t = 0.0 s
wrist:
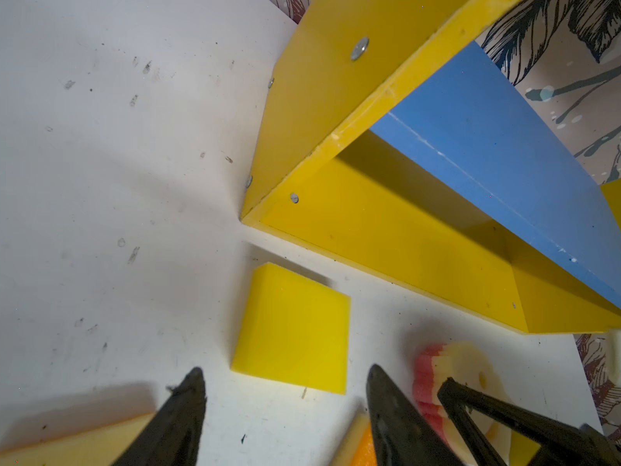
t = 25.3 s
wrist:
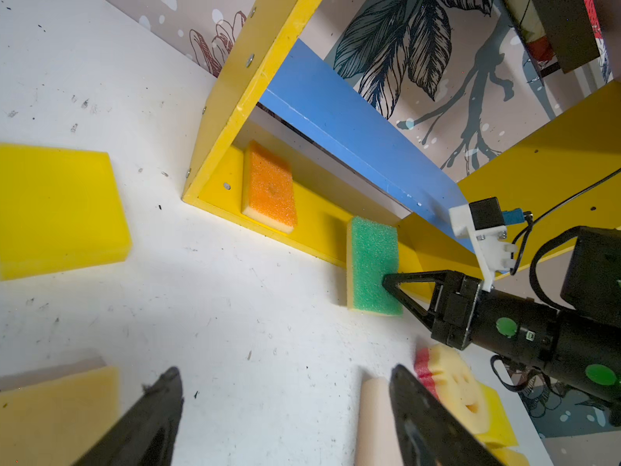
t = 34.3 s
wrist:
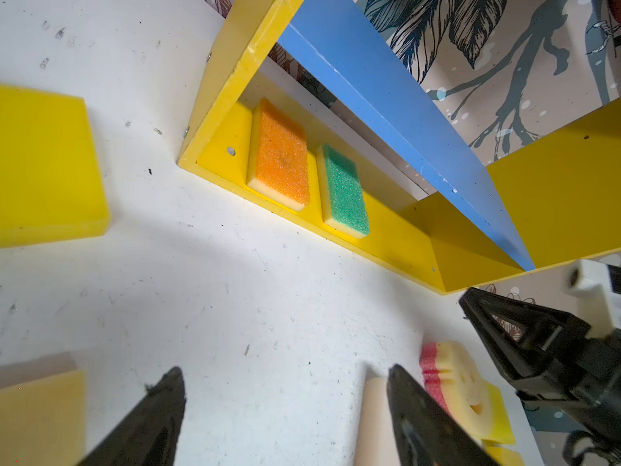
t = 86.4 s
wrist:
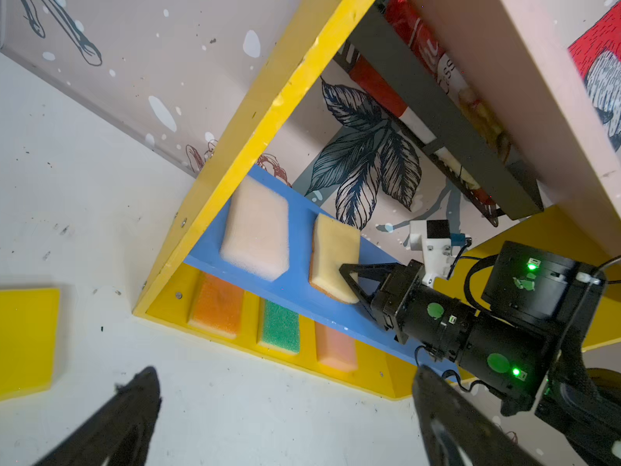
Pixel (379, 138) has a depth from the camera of 51.7 cm.
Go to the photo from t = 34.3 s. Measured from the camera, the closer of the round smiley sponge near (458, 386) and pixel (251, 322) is pixel (251, 322).
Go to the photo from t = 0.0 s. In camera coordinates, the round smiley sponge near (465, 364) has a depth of 28.7 cm.
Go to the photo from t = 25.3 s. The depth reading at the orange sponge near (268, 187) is 32.2 cm.
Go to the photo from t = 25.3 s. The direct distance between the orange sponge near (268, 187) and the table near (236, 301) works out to 13.7 cm.
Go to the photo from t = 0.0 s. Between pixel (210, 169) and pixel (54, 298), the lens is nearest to pixel (54, 298).
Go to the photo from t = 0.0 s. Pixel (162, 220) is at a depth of 17.9 cm.
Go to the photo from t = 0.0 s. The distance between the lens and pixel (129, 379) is 14.4 cm.
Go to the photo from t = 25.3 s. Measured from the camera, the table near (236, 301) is 25.2 cm away.
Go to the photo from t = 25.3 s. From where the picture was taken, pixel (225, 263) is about 26.4 cm away.
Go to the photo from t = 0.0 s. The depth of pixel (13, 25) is 15.7 cm.
